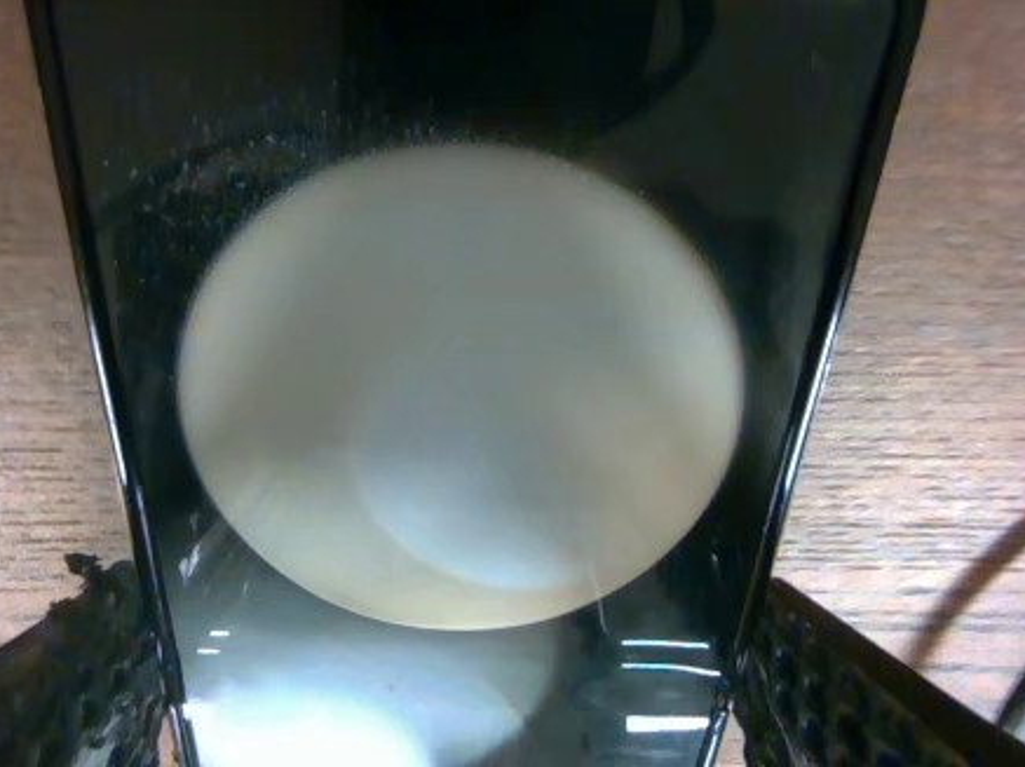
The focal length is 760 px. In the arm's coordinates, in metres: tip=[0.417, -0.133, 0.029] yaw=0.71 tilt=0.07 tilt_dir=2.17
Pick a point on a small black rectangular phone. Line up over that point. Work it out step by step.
Small black rectangular phone: pixel (676, 55)
Where the gripper would land: (458, 615)
Offset right in the image ~ 0.019 m
Offset up in the image ~ 0.065 m
Image right, in the arm's axes = (cos(yaw), sin(yaw)) = (cos(0.71), sin(0.71)) = (0.758, 0.652)
Image up, in the arm's axes = (-sin(yaw), cos(yaw)) = (-0.652, 0.758)
Move = offset right * image right + offset up * image up = 0.019 * (0.758, 0.652) + 0.065 * (-0.652, 0.758) = (-0.028, 0.062) m
Goal = tip + move = (0.417, -0.133) + (-0.028, 0.062) = (0.389, -0.071) m
Distance to move = sqrt((-0.028)**2 + 0.062**2) = 0.068 m
Lined up to begin with (within 0.02 m)? 0.068 >= 0.02, so no
